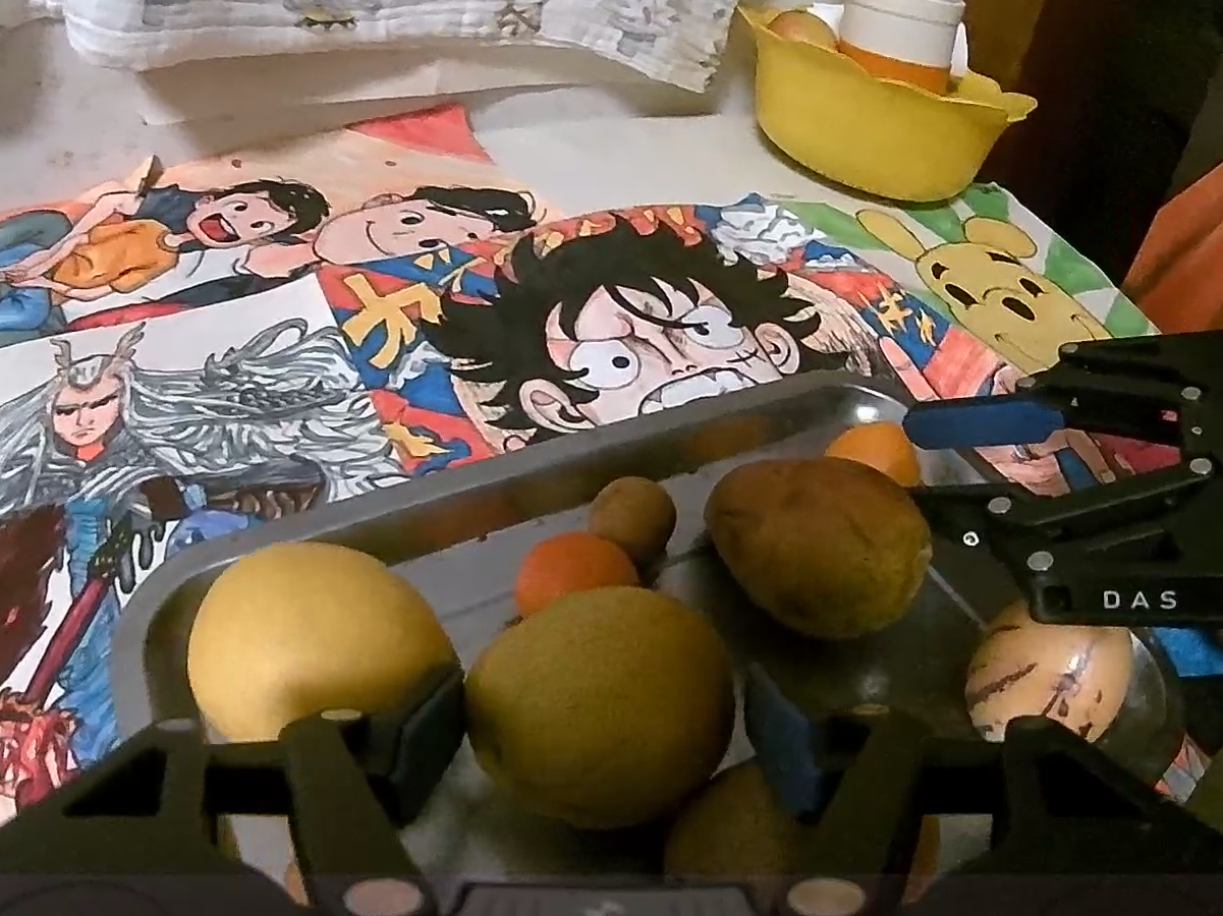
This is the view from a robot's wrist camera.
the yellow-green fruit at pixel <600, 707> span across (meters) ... 0.051
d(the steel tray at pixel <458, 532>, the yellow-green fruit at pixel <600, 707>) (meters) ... 0.114
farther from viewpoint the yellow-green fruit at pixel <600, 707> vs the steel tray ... steel tray
